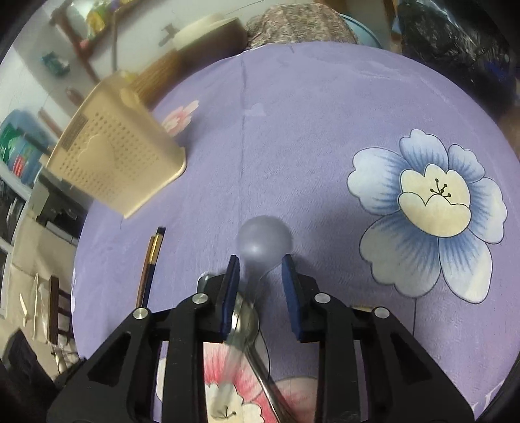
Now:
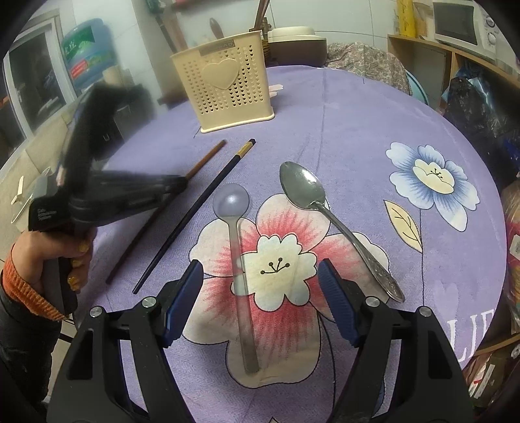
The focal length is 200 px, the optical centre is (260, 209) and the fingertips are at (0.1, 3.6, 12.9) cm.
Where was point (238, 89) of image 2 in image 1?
[126, 162]
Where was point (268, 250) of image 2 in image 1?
[213, 397]
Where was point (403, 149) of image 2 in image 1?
[377, 160]
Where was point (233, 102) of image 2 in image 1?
[131, 177]
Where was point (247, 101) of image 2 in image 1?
[143, 168]
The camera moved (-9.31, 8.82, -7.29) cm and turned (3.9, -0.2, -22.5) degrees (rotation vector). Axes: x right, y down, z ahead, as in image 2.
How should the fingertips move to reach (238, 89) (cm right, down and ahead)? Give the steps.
In image 1: (126, 162)
Lens distortion: too large to triangulate
Depth by eye ≈ 27.1 cm
Right of the camera ≈ -3.4 cm
Down from the camera ≈ -18.7 cm
Offset = (right, down, depth) - fingertips = (-3.4, -18.7, 27.1) - (0.1, 3.6, 12.9) = (-3.5, -22.3, 14.2) cm
Between the fingers? no
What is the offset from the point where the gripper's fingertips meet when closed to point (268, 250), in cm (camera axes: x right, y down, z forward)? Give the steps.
In image 1: (213, 397)
Lens distortion: too large to triangulate
Depth by eye ≈ 15.8 cm
Right of the camera = (x - centre x) · depth / focal length = (268 - 260) · 15.8 / 200 = 0.6 cm
Down from the camera = (y - centre y) · depth / focal length = (250 - 209) · 15.8 / 200 = 3.2 cm
Offset = (right, down, depth) - fingertips = (0.6, 3.2, 15.8) - (0.1, 3.6, 12.9) = (0.5, -0.4, 2.9) cm
Between the fingers? no
